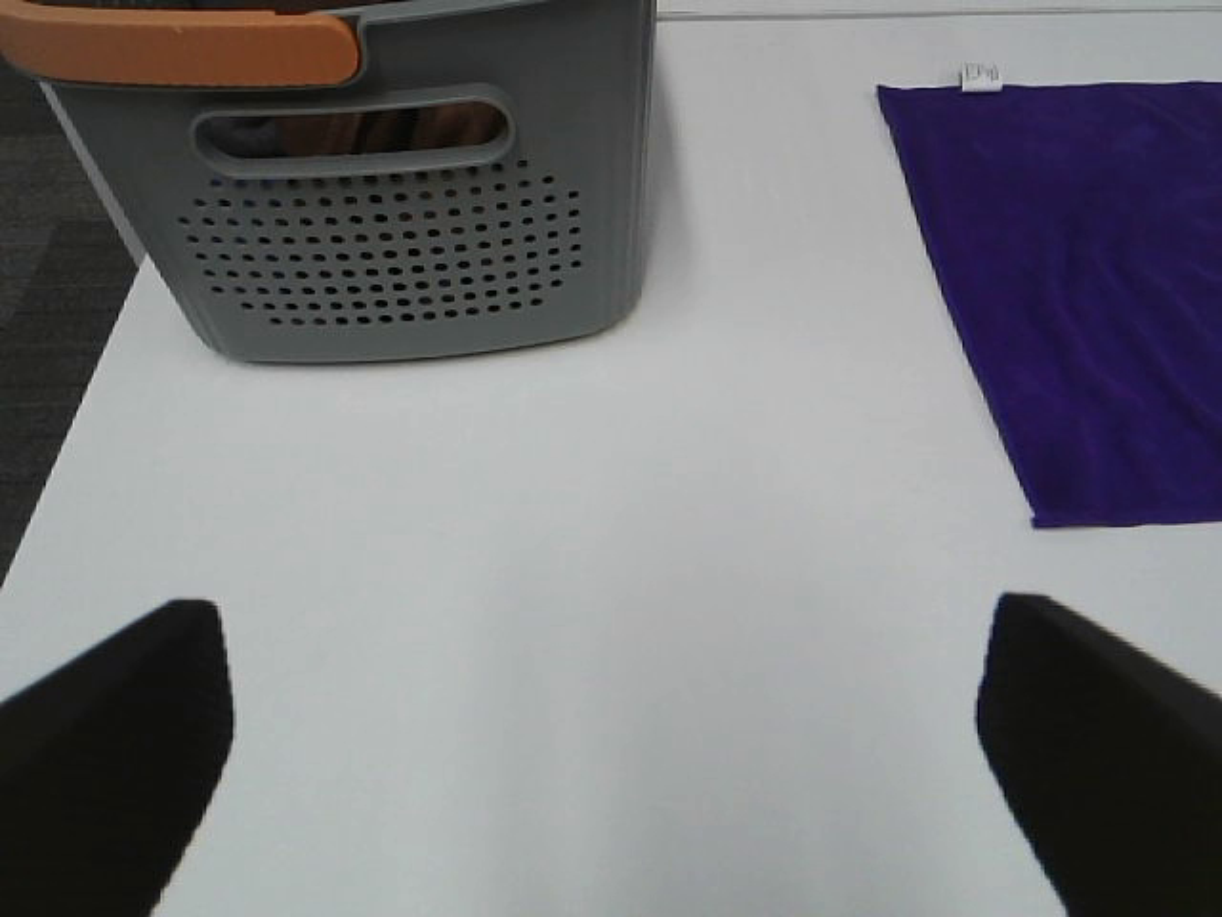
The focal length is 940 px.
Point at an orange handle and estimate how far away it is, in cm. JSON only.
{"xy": [58, 42], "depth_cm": 32.4}
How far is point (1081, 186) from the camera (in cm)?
55.8
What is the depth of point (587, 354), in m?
0.48
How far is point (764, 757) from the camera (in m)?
0.35
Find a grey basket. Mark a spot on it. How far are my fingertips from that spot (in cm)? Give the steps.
Where the fingertips would meet: pixel (606, 664), depth ~ 12.1 cm
Grey basket: pixel (422, 253), depth ~ 41.4 cm
Forward = object depth - fingertip depth = 41.4 - 12.1 = 29.3 cm
Right of the fingertips ~ -8.1 cm
Down from the fingertips ~ -10.4 cm
Distance = sqrt(forward**2 + right**2 + down**2) = sqrt(29.3**2 + (-8.1)**2 + (-10.4)**2) = 32.1 cm
